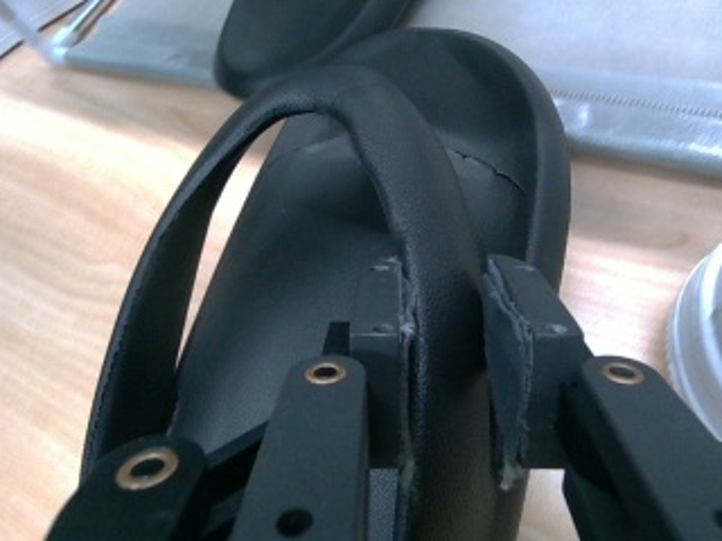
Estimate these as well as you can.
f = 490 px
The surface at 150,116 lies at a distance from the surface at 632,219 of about 267 millimetres.
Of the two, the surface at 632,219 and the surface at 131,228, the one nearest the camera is the surface at 632,219.
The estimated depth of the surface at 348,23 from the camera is 224 millimetres.
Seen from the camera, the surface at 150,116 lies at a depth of 300 millimetres.
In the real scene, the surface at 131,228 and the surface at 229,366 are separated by 129 millimetres, point to point.
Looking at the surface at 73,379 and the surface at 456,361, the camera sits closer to the surface at 456,361.
